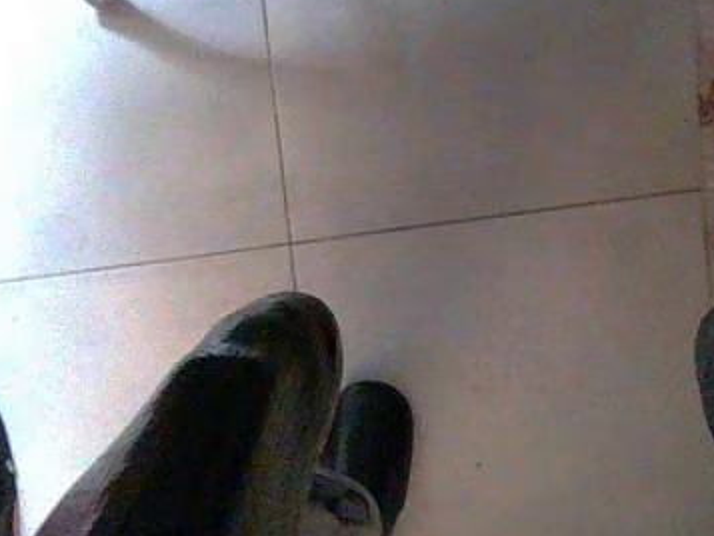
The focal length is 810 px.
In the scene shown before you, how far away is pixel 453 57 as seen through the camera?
25.16 inches

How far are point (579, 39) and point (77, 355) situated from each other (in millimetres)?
473

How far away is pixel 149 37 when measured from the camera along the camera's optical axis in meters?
0.67

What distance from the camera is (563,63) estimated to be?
2.075ft

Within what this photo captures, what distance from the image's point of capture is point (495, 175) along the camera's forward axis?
24.99 inches

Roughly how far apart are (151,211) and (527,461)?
35.8 centimetres

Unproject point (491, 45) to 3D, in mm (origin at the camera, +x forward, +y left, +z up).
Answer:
(637, -108, 179)

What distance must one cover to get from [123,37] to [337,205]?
22.0cm

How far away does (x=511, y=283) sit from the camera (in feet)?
2.07

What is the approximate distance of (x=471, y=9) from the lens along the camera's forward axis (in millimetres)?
638

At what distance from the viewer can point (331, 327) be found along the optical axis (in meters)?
0.11

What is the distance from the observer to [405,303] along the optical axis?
640mm

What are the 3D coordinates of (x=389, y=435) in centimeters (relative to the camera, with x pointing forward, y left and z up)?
(61.0, -2.6, -12.5)

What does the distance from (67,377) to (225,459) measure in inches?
25.31

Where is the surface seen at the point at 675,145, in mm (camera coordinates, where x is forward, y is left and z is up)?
(624, -257, 100)

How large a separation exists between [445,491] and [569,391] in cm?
12.5

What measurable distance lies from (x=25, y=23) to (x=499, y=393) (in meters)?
0.48

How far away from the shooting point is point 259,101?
0.66 metres
